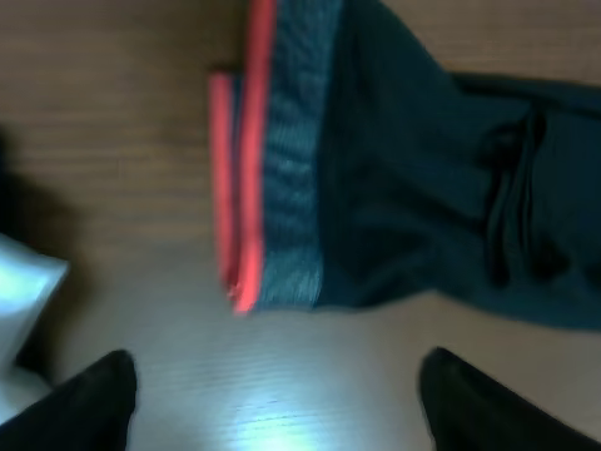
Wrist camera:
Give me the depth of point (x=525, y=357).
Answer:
The camera is separated from point (x=525, y=357) by 31.1 cm.
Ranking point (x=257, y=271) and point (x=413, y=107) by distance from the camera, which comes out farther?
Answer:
Between point (x=413, y=107) and point (x=257, y=271), the one that lies farther from the camera is point (x=413, y=107).
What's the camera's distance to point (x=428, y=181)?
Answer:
The photo places point (x=428, y=181) at a depth of 28.4 cm.
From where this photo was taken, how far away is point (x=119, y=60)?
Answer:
As far as I can tell, point (x=119, y=60) is 24.5 cm from the camera.
